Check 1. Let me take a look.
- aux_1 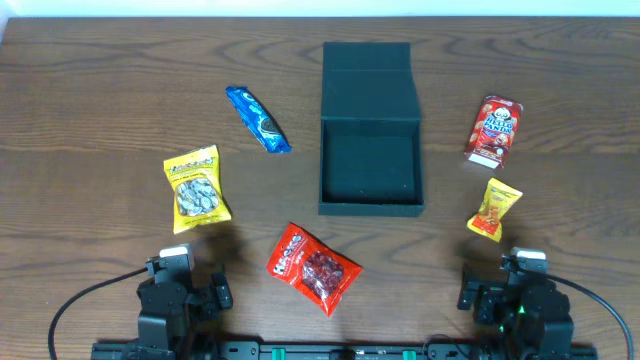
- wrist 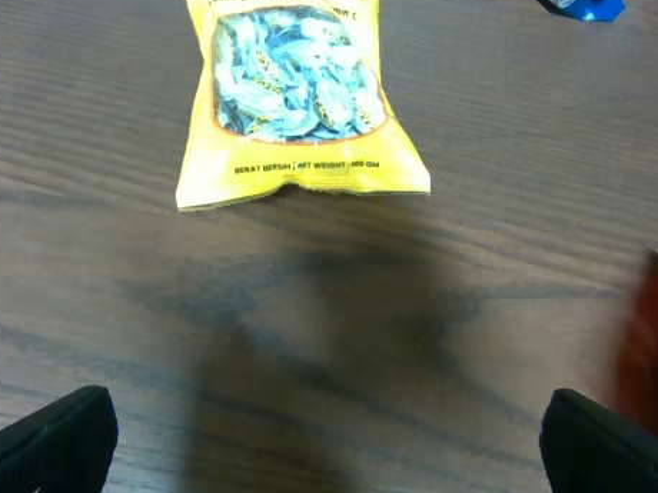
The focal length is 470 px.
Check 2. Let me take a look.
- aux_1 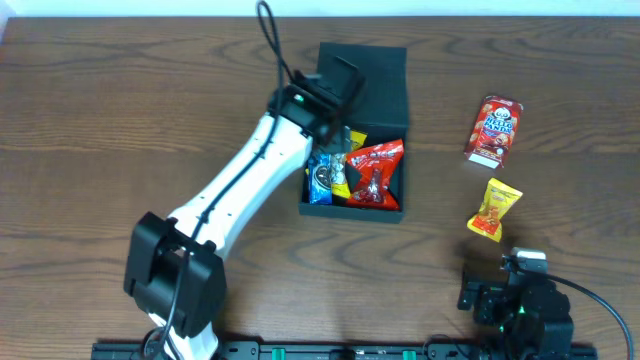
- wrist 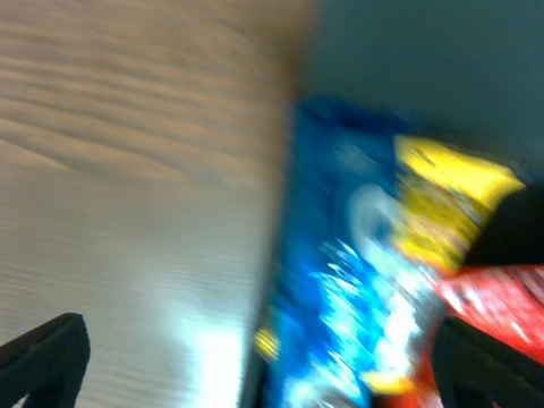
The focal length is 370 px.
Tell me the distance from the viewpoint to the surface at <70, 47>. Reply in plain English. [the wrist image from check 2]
The depth of the surface at <70, 47> is 235 mm.
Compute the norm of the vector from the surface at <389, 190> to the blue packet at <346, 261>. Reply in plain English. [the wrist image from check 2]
The distance from the surface at <389, 190> to the blue packet at <346, 261> is 41 mm.
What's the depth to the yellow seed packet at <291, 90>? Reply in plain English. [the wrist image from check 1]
The camera's distance to the yellow seed packet at <291, 90> comes out to 209 mm.
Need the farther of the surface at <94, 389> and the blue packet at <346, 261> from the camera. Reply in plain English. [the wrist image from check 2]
Between the surface at <94, 389> and the blue packet at <346, 261>, the one lying at greater depth is the surface at <94, 389>.
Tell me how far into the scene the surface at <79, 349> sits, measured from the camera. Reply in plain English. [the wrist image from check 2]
In camera coordinates, the surface at <79, 349> has a depth of 92 mm.
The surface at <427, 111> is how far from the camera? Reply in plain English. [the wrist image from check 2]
Relative to the camera, the surface at <427, 111> sits at a depth of 231 mm.
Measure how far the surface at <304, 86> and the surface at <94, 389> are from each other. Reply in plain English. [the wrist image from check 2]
Going straight from the surface at <304, 86> to the surface at <94, 389> covers 250 mm.
